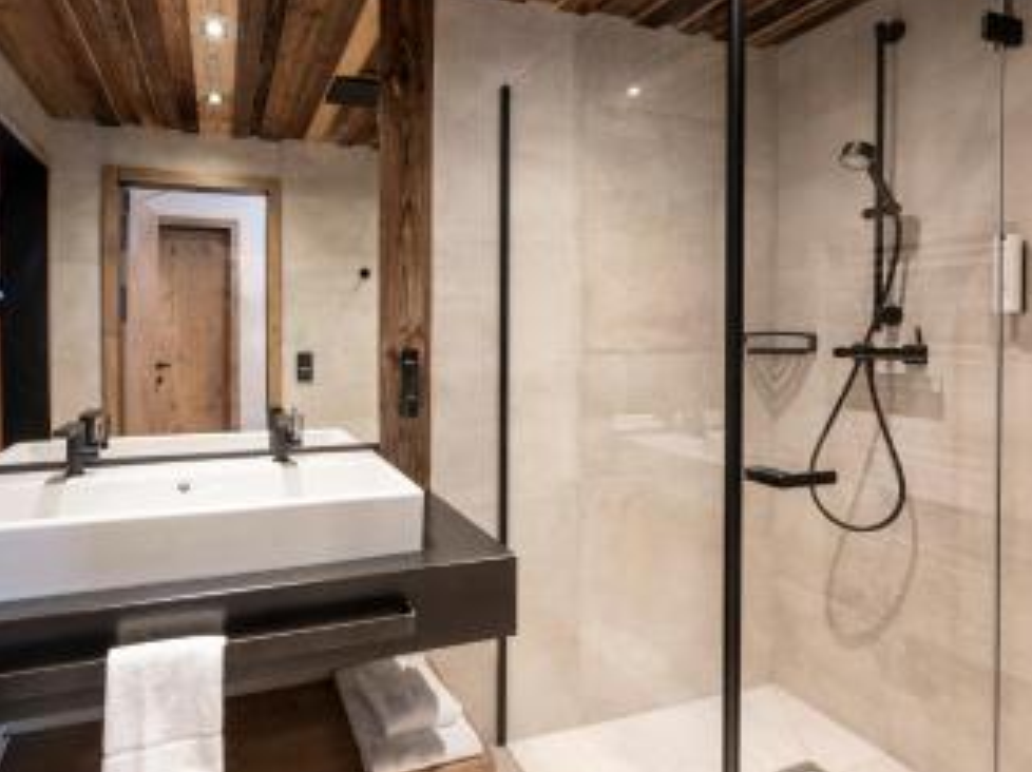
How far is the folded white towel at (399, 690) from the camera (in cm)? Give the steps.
Edge pixels: (342, 696), (452, 696)
True size: about 24.1 cm
Size in pixels = 452 - 342 = 110 px
Focal length: about 650 px
Depth = focal length * true size / size in pixels = 650 * 24.1 / 110 = 142.4 cm
